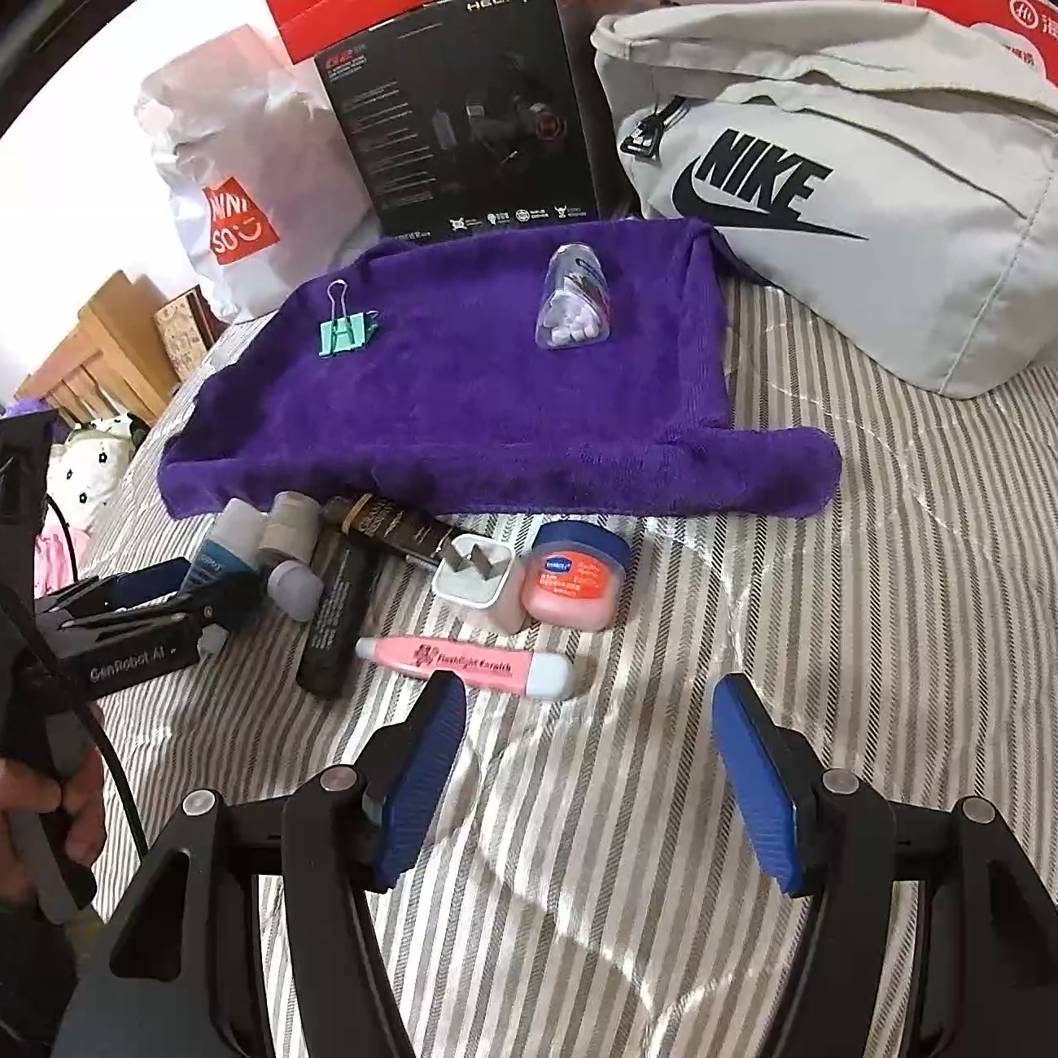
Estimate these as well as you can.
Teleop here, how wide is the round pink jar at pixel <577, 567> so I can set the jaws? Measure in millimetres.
34
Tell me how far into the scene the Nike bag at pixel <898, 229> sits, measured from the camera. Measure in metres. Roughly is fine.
0.16
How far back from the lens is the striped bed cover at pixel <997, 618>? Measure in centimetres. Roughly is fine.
15
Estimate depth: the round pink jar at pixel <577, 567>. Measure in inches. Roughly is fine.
7
